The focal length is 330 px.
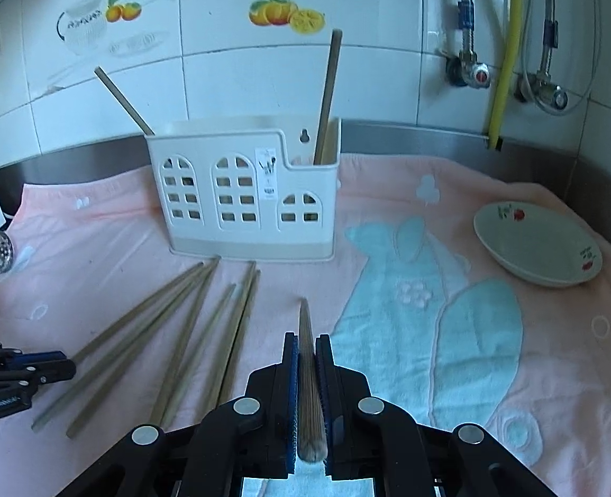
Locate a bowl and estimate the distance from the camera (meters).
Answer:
(536, 241), 0.356 meters

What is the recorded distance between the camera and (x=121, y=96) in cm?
25.9

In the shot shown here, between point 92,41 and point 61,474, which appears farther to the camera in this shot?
point 92,41

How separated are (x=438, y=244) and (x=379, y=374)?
0.689 ft

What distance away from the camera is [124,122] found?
430 millimetres

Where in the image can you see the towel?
(568,379)

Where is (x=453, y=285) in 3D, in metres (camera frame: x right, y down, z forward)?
(0.153, 0.037, 0.312)

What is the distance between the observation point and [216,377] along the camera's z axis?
223 mm

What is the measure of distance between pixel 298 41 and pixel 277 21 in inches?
1.57

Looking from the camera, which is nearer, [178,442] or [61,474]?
[178,442]

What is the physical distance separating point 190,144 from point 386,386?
0.875 feet

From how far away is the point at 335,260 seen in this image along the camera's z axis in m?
0.350

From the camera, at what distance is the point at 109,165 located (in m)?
0.442

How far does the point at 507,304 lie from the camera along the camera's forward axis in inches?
11.08

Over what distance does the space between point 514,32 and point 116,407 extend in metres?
0.605

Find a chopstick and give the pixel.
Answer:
[306, 379]

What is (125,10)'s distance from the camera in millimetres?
327

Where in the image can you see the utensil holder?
[245, 199]

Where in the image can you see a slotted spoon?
(0,249)

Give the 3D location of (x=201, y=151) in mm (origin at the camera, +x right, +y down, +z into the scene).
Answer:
(-97, -92, 284)

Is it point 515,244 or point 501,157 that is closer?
point 515,244

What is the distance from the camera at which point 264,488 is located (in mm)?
156
